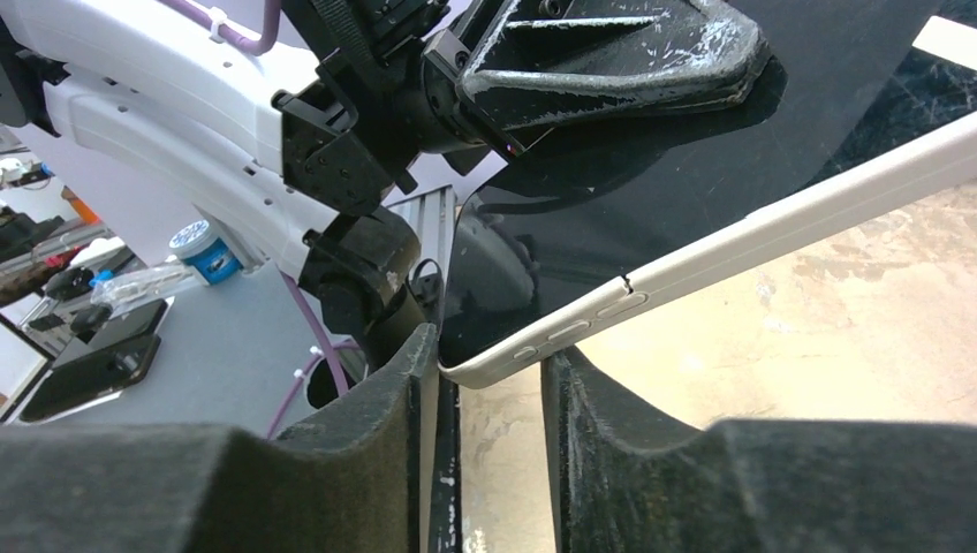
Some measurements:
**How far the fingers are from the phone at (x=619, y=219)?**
0.056 m

